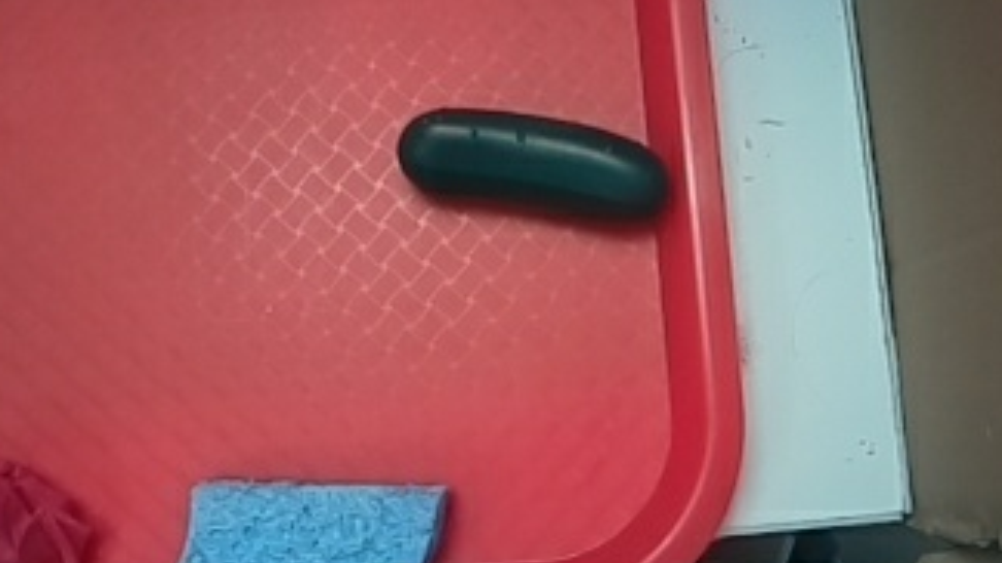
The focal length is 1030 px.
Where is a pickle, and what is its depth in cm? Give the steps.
Location: (533, 162)
Edge pixels: (401, 143), (669, 186)
Apparent span = sqrt((669 - 401)^2 + (186 - 143)^2) = 271 px
True span: about 7.3 cm
Distance from the camera = focal length * true span / apparent span = 1030 * 7.3 / 271 = 27.7 cm
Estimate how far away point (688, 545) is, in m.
0.276
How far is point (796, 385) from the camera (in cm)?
29.6
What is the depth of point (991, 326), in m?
0.239
